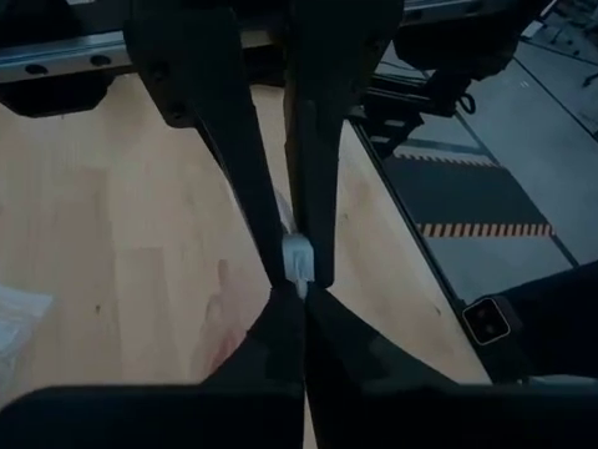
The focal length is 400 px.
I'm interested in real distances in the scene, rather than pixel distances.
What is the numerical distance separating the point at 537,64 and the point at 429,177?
3201 millimetres

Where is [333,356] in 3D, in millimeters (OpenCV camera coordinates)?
(6, 24, 73)

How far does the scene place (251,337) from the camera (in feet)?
0.24

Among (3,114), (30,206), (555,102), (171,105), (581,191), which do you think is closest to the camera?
(171,105)

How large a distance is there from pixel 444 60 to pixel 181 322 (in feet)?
0.92

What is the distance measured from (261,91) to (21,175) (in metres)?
0.36

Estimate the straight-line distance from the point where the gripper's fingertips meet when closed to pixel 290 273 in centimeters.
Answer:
0.8

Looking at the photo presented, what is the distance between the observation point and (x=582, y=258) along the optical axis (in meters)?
2.27

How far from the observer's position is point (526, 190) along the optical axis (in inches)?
97.53

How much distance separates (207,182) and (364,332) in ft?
1.31

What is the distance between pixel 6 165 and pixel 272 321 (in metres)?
0.39

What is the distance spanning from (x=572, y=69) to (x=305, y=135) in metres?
5.73

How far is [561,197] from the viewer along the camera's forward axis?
262.9 centimetres

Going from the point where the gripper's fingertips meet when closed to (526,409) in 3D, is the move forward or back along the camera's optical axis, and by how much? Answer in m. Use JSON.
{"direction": "back", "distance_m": 0.072}

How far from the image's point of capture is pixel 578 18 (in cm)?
526.4

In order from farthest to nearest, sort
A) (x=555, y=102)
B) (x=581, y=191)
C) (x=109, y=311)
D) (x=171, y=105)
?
(x=555, y=102) → (x=581, y=191) → (x=109, y=311) → (x=171, y=105)

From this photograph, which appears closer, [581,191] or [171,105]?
[171,105]

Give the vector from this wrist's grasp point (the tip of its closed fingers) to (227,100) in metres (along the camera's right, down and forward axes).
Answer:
(-0.021, -0.054, 0.000)

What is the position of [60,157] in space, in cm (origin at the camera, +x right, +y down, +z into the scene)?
(-24.0, -6.7, 38.6)

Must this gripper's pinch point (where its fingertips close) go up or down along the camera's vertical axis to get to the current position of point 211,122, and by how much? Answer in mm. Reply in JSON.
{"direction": "up", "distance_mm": 48}

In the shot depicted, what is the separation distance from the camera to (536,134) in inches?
123.65

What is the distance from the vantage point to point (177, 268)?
0.37m

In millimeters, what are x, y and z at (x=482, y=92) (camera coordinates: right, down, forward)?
(1412, -1017, 3234)

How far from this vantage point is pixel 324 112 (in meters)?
0.12

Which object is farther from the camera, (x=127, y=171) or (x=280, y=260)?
(x=127, y=171)

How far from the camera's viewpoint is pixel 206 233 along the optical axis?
408 millimetres

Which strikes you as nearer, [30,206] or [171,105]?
[171,105]
